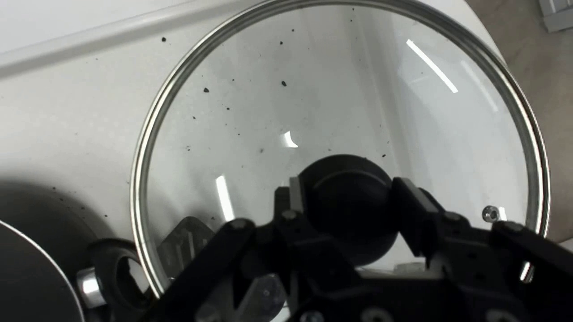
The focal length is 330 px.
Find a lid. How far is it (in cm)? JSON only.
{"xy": [363, 78], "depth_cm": 39.0}
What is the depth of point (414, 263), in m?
0.435
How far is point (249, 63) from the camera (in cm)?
36.9
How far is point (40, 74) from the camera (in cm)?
34.2
